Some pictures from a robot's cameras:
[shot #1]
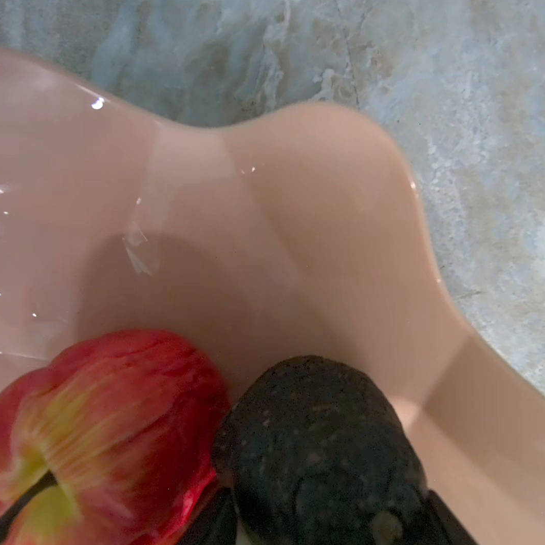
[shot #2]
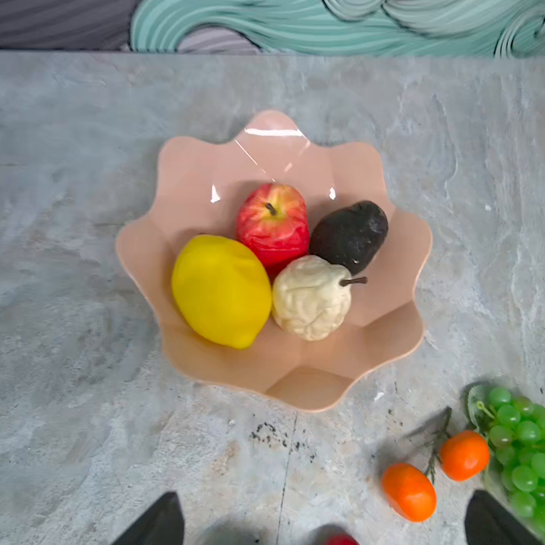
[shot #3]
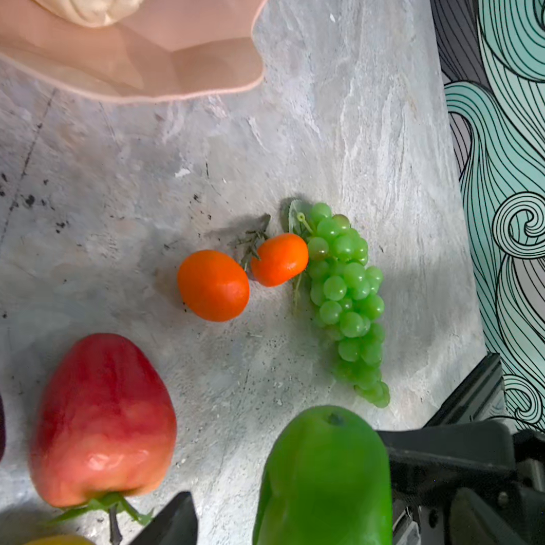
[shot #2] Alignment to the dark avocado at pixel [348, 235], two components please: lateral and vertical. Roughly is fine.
Right by 1 inch; up by 0 inches.
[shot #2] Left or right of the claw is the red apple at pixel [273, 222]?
Left.
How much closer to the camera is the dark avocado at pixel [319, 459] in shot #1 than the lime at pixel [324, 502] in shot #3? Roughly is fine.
1 inch.
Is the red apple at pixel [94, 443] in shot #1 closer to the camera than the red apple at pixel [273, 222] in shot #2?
Yes.
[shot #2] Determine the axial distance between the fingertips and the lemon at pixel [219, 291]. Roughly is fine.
6 inches.
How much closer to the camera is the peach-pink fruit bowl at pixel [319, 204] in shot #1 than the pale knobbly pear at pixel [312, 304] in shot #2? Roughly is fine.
6 inches.
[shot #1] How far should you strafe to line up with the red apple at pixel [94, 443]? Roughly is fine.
Left by 2 inches.
